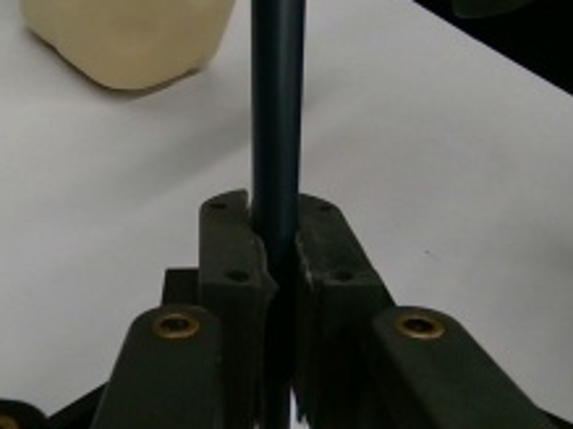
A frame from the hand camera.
Q: between the surface at [35, 354] and the surface at [310, 45] which is further from camera
A: The surface at [310, 45]
Q: How far away does the surface at [171, 247] sit from the point where this was shot? Round it.
A: 9 in
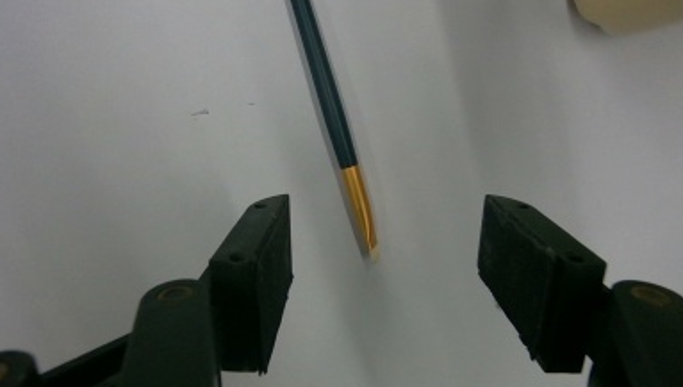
Q: How far away does the surface at [107, 295] sit from the point where this was shot? Round it.
A: 6 in
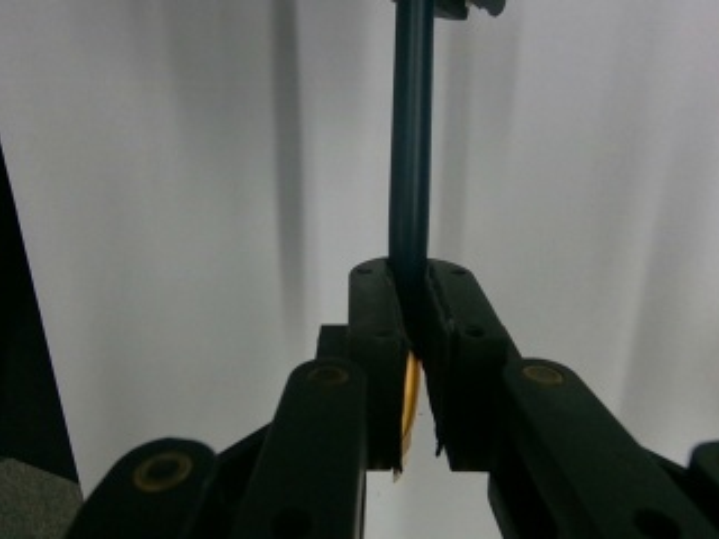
Q: How far away does the surface at [138, 232] sit from the point where this was shot? Round it.
A: 7 in
